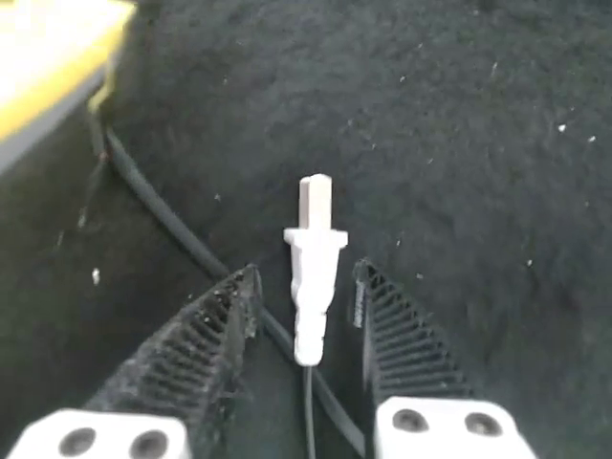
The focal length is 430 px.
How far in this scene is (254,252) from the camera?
0.447 ft

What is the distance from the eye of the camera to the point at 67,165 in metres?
0.131

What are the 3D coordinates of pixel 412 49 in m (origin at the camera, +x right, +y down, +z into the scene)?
(0.034, -0.054, 0.134)

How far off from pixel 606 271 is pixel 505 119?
0.061 meters

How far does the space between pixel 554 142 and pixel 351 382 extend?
0.101 meters

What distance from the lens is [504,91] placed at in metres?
0.137

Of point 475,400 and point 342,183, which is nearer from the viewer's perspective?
point 475,400

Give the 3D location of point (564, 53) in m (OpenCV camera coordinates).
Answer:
(0.083, -0.054, 0.137)

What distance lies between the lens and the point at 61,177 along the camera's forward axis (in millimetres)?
131

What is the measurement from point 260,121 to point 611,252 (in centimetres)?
12.2

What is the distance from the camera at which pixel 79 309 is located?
0.135m

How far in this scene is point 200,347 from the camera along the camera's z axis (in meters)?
0.091

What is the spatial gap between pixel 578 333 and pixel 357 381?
76 mm

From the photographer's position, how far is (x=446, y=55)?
0.135m

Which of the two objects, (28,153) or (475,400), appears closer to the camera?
(475,400)

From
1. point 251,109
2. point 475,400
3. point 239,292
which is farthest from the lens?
point 251,109

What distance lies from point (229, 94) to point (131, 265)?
60 millimetres

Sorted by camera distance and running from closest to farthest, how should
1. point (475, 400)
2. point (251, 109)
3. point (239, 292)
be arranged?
point (475, 400) → point (239, 292) → point (251, 109)

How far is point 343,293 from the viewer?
0.456 ft

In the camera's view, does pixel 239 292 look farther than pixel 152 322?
No

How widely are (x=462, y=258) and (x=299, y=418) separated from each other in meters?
0.074

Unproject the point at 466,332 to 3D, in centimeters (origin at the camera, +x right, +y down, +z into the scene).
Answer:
(5.4, 3.5, 14.3)

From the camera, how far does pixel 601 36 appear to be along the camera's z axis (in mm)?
138
